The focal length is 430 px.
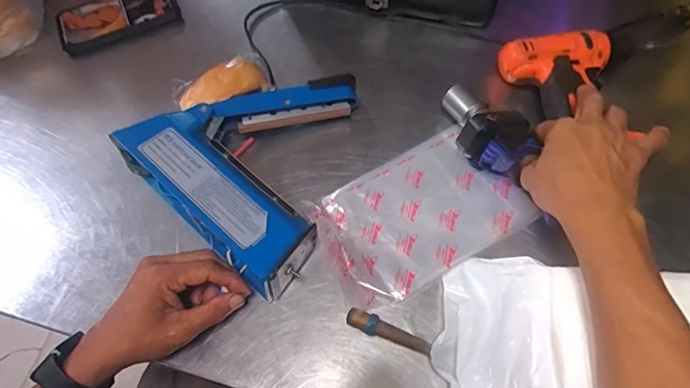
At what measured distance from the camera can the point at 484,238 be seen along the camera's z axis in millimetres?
437

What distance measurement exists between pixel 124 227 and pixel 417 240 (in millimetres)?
319

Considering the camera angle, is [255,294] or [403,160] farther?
[403,160]

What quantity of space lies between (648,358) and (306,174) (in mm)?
337

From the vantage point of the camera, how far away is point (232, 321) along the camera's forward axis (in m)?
0.41

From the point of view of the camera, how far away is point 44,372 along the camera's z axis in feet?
1.17

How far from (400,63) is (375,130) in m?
0.11

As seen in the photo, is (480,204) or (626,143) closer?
(626,143)

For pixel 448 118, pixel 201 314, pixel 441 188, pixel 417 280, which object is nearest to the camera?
pixel 201 314

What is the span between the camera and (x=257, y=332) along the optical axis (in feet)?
1.34

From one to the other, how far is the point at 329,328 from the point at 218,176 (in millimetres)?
179

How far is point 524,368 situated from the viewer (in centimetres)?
33.7

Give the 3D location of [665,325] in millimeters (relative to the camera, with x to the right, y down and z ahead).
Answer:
(207, 85, 286)

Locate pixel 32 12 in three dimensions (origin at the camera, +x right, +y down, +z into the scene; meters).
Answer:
(-0.442, -0.256, 0.595)

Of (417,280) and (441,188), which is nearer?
(417,280)

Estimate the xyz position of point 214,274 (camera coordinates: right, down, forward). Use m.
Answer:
(-0.116, 0.072, 0.377)

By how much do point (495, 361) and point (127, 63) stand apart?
58.4 cm

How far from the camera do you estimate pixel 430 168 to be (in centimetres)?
47.6

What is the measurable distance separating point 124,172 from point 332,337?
309 mm

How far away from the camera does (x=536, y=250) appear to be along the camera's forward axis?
44.1cm

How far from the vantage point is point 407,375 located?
38.7 cm

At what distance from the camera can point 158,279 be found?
1.181ft

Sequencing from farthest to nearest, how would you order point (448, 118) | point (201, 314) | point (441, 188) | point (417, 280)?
point (448, 118) → point (441, 188) → point (417, 280) → point (201, 314)
